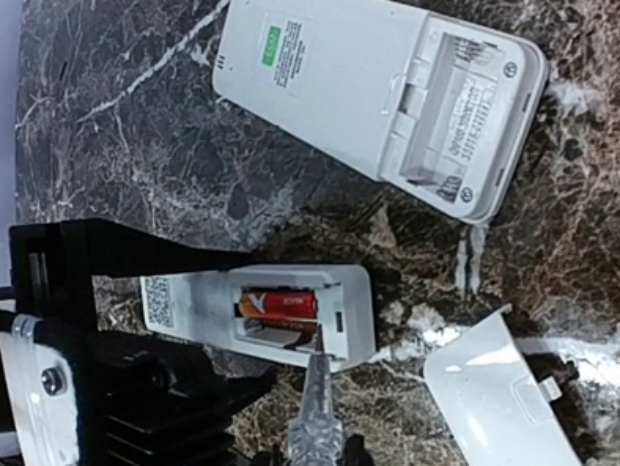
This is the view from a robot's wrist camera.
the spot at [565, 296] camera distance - 0.137 m
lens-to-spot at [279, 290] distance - 0.198 m
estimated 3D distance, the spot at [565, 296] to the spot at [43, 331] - 0.137 m
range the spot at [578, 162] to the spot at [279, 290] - 0.113 m
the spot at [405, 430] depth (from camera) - 0.183 m
